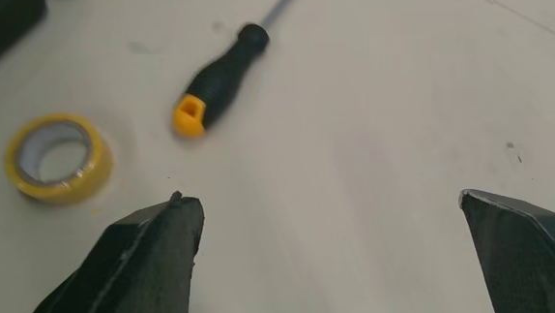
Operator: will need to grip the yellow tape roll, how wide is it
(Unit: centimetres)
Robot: 5.3 cm
